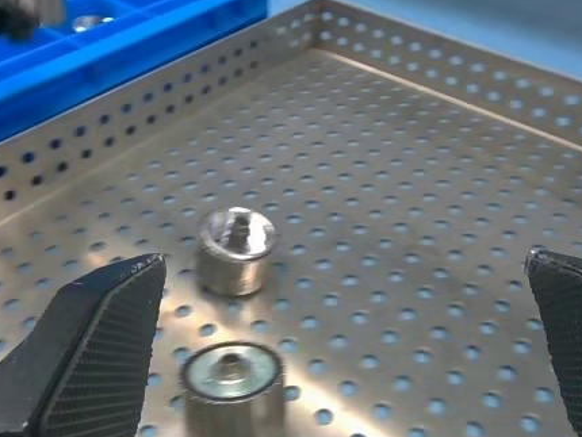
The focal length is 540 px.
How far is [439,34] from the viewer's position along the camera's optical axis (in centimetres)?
36.7

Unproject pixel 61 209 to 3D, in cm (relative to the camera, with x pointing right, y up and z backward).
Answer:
(-12.8, 0.5, -29.4)

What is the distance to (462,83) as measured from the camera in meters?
0.37

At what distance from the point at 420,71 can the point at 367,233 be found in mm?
164

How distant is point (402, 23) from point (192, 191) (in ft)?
0.65

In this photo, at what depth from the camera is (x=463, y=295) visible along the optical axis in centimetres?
26.0

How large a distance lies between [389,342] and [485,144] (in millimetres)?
173

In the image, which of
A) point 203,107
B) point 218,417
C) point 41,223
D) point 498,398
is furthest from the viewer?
point 203,107

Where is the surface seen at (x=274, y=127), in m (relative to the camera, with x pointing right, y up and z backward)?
(-0.012, 0.061, -0.357)

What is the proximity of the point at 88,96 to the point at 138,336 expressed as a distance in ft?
0.85

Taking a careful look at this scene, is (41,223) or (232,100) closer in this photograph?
(41,223)

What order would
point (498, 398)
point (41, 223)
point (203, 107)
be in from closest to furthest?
point (498, 398)
point (41, 223)
point (203, 107)

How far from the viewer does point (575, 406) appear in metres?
0.09

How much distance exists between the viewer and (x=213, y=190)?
12.17 inches

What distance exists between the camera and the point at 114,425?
0.07m

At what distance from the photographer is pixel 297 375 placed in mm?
223

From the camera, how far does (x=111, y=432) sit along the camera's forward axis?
0.07m

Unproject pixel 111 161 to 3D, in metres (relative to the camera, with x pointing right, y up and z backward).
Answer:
(-0.111, 0.035, -0.327)

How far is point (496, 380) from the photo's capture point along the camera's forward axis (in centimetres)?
22.7

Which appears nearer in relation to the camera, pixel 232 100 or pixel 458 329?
pixel 458 329

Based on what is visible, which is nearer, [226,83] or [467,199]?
[467,199]

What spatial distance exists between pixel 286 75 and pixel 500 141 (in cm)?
16.4

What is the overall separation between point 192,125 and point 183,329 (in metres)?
0.17
